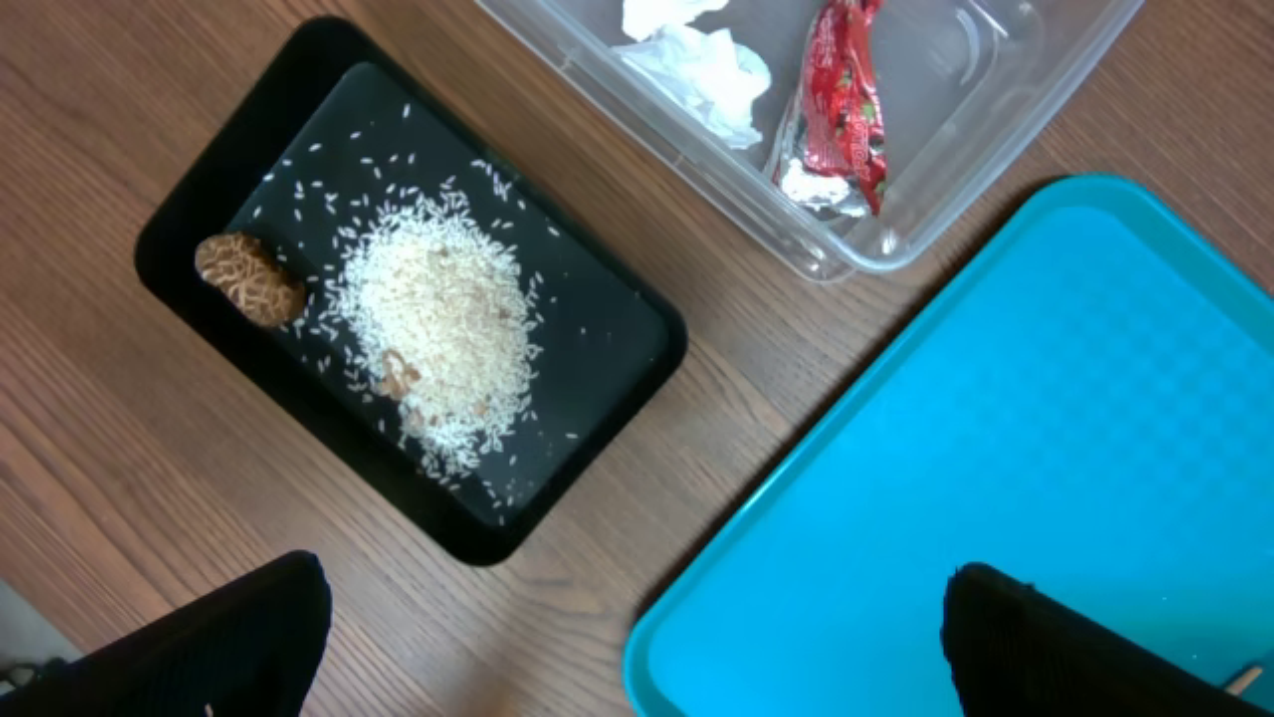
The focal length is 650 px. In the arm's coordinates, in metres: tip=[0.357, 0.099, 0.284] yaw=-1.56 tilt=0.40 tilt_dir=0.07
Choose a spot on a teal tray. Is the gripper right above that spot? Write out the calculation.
Teal tray: at (1042, 447)
Where the gripper would land: (650, 389)
Gap right in the image ≈ 0.230 m
Gap up in the image ≈ -0.030 m
Image right, in the arm's axes = (cos(yaw), sin(yaw)) = (cos(-1.56), sin(-1.56)) = (0.011, -1.000)
Image up, in the arm's axes = (-sin(yaw), cos(yaw)) = (1.000, 0.011)
Move = gap right × image right + gap up × image up = 0.230 × (0.011, -1.000) + (-0.030) × (1.000, 0.011) = (-0.027, -0.230) m
Goal = tip + move = (0.357, 0.099) + (-0.027, -0.230) = (0.330, -0.131) m
Distance to move = √((-0.027)² + (-0.230)²) = 0.232 m
Lined up (within 0.02 m)? 0.232 ≥ 0.02, so no
